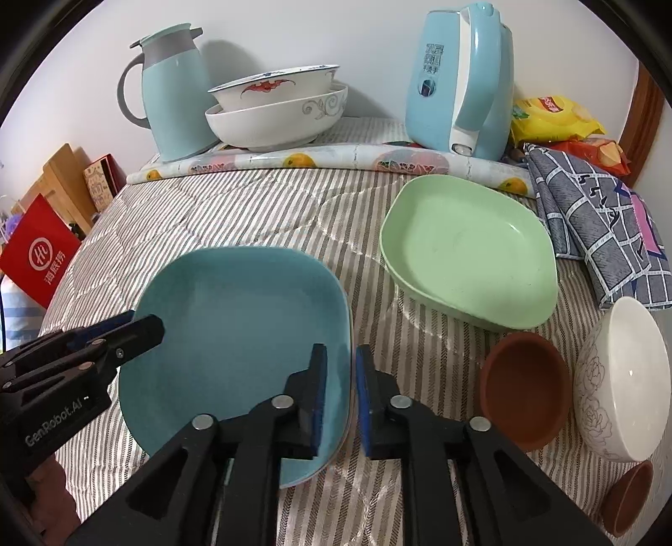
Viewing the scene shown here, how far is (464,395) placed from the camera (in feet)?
0.46

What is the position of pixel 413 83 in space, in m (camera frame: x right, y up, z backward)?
(0.091, 0.256, -0.241)

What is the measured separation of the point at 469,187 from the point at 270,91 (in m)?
0.23

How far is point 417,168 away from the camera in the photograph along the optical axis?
0.24 metres

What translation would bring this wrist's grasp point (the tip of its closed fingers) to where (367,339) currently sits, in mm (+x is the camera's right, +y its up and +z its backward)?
(16, 3, -35)

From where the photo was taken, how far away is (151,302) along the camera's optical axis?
5.61 inches

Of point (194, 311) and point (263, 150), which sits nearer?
point (194, 311)

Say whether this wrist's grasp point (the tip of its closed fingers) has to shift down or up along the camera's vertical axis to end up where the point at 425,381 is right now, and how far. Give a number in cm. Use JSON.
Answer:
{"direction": "down", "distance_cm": 2.1}

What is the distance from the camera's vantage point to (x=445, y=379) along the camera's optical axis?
0.479 ft

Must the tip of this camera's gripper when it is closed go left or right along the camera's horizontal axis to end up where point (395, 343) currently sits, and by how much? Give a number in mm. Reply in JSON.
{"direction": "right", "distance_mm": 34}

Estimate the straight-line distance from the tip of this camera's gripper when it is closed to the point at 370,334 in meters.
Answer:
0.04

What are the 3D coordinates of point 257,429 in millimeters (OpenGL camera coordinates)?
(-24, -41, -64)

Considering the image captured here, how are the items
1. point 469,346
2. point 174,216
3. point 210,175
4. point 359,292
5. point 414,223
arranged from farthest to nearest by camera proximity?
point 210,175
point 174,216
point 414,223
point 359,292
point 469,346

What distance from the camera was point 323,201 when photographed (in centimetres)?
24.2

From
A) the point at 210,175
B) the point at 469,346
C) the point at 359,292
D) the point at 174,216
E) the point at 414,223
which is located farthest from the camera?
the point at 210,175

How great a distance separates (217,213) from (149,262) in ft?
0.30

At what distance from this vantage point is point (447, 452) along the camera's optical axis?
0.205 feet

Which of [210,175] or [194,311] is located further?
[210,175]

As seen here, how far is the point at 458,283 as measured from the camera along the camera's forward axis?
0.18m

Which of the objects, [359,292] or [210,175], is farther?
[210,175]

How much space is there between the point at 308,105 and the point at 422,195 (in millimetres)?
155

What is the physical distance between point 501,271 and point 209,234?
0.27m

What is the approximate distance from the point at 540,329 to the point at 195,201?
37.5 centimetres

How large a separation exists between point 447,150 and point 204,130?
0.36 meters

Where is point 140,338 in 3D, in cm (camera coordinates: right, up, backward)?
(-11.0, -2.8, -10.9)

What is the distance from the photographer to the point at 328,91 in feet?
0.86

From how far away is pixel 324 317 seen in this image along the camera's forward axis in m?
0.15
